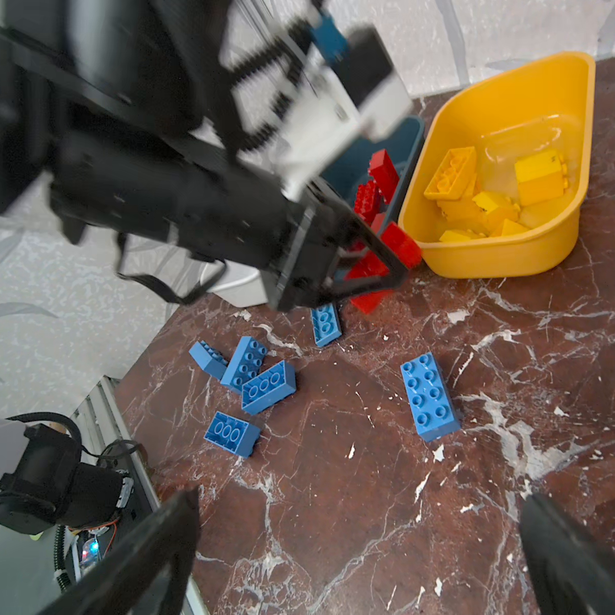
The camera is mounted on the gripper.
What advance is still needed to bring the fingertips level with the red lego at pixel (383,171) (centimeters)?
40.7 cm
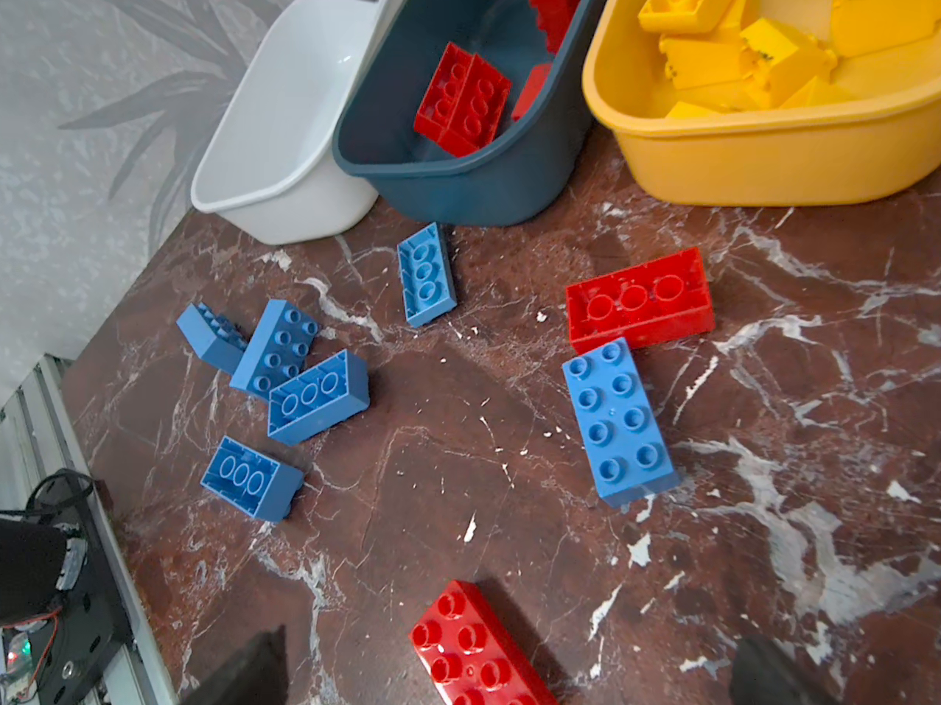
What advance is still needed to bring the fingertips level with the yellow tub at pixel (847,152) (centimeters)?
14.3 cm
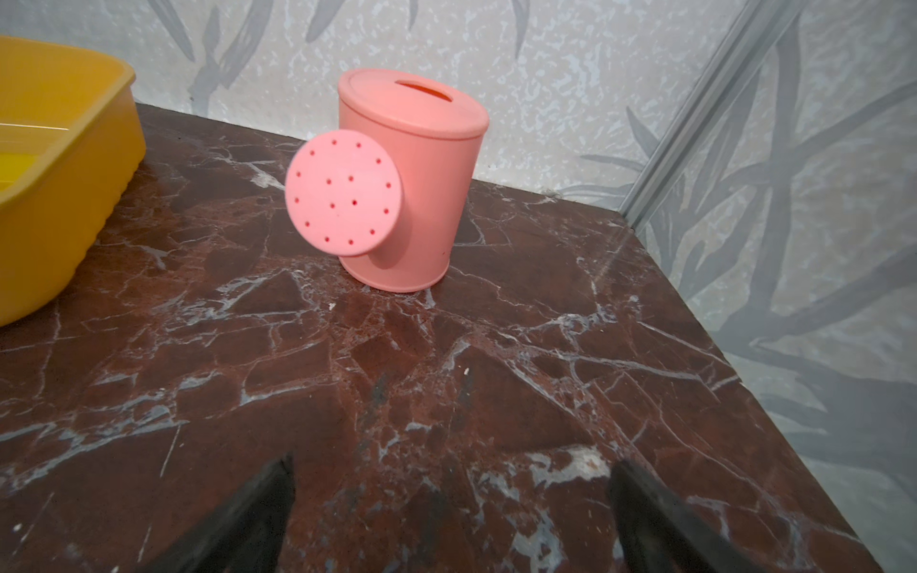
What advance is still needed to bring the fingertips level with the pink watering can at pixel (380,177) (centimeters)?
5.9 cm
